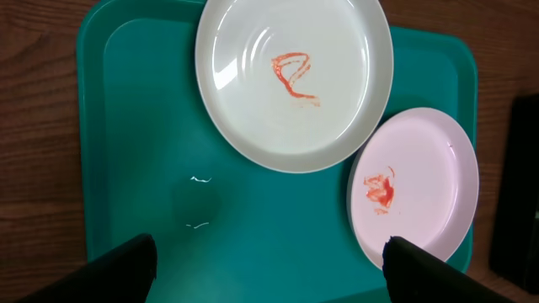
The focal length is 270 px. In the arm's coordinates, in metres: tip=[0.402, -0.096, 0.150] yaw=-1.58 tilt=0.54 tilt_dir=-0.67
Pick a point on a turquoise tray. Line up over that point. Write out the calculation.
Turquoise tray: at (272, 251)
Spot straight below the gripper: (208, 183)
Offset right in the picture ≈ 0.061 m
Offset up in the picture ≈ -0.068 m
Picture right, in the arm's axes = (cos(yaw), sin(yaw)) = (cos(-1.58), sin(-1.58)) = (-0.009, -1.000)
Picture up, in the arm's axes = (-sin(yaw), cos(yaw)) = (1.000, -0.009)
Move = offset right × picture right + offset up × picture up = 0.061 × (-0.009, -1.000) + (-0.068) × (1.000, -0.009) = (-0.069, -0.060) m
Goal = tip + move = (0.402, -0.096) + (-0.069, -0.060) = (0.333, -0.156) m
Length of the move = √((-0.069)² + (-0.060)²) = 0.091 m
Lined up before the move (within 0.02 m)? 0.091 ≥ 0.02, so no
